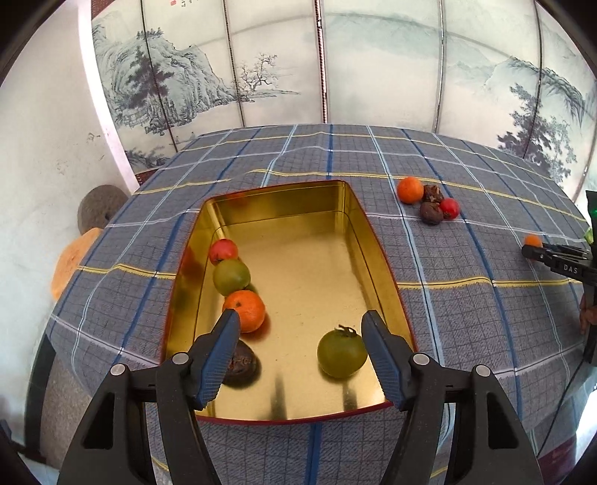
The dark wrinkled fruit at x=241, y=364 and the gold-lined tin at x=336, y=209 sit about 21.0cm from each other.
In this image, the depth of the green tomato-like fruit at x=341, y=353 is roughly 14.6cm.
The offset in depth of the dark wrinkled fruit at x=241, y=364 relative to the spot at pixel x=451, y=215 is -10.7cm.
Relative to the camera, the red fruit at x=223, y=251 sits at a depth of 22.4cm.
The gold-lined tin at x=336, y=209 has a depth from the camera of 28.4cm.
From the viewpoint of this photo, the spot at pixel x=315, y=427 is 13.3cm away.
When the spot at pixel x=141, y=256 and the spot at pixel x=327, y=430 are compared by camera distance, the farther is the spot at pixel x=141, y=256.
